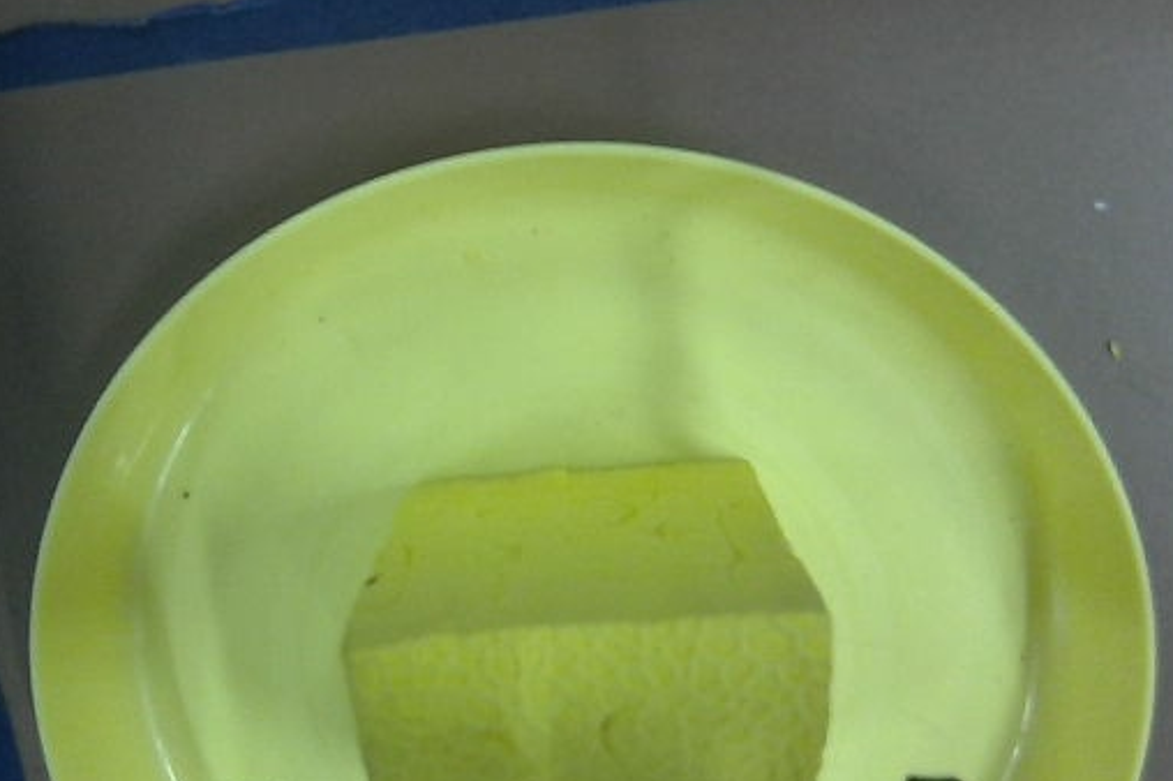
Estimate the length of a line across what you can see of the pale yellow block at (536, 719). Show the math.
True size ≈ 6.2 cm
Endpoints: (356, 719), (827, 719)
Size in pixels = 827 - 356 = 471 px
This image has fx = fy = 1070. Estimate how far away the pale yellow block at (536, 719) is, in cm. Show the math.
Distance from the camera = focal length × true size / size in pixels = 1070 × 6.2 / 471 = 14.1 cm
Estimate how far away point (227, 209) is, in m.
0.186
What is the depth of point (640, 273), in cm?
18.2
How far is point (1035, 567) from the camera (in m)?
0.190
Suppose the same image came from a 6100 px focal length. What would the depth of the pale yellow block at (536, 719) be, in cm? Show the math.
Distance from the camera = focal length × true size / size in pixels = 6100 × 6.2 / 471 = 80.3 cm
